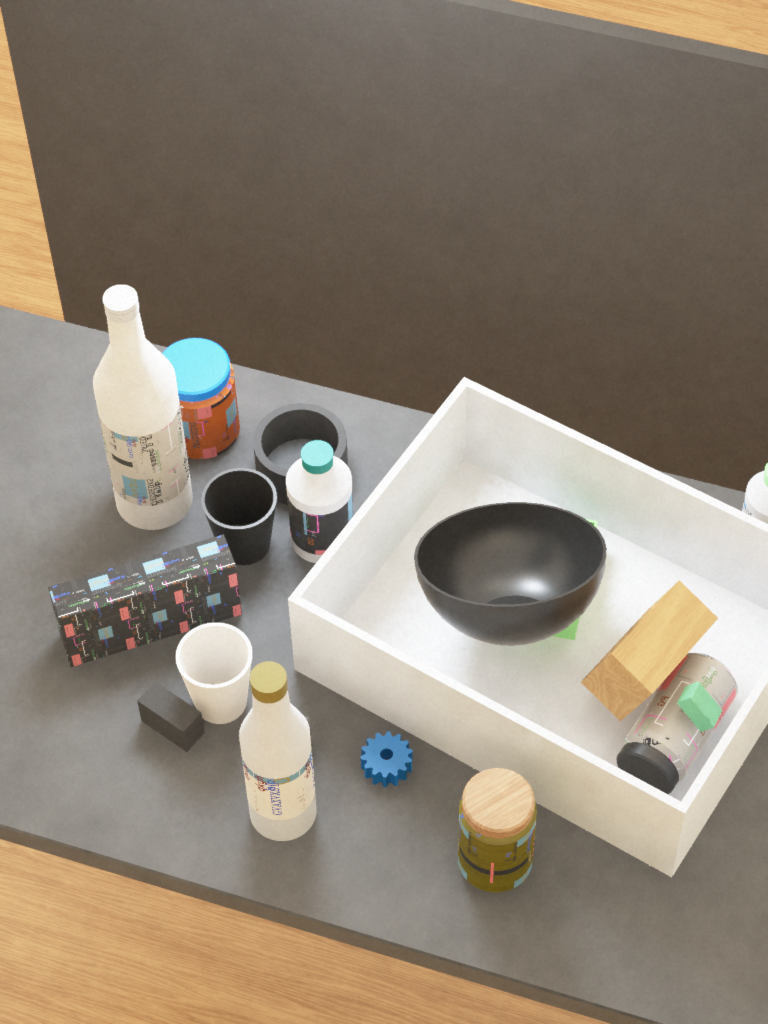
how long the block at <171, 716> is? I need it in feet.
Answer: 0.2 feet
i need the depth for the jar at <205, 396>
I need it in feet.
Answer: 7.0 feet
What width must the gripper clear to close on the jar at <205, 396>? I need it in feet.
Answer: 0.2 feet
